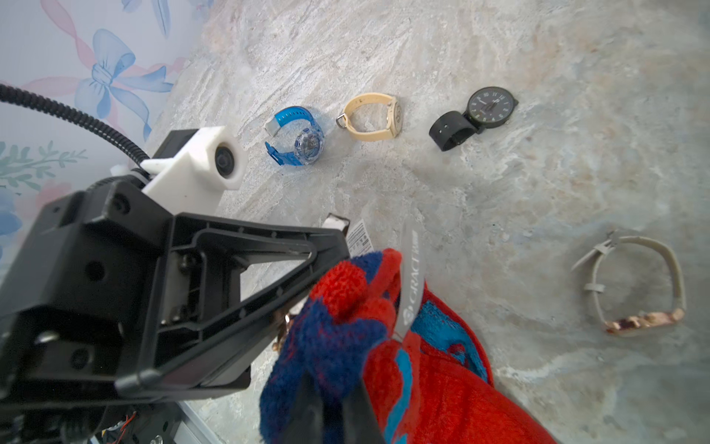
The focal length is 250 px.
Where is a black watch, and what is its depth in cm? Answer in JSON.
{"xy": [492, 102], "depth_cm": 23.9}
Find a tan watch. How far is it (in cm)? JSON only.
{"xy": [373, 97], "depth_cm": 28.8}
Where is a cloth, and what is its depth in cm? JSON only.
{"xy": [435, 398], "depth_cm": 19.6}
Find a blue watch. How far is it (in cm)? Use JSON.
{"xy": [304, 154], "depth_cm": 29.5}
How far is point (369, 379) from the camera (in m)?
0.070
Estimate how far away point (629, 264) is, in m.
0.183
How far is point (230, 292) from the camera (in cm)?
12.2
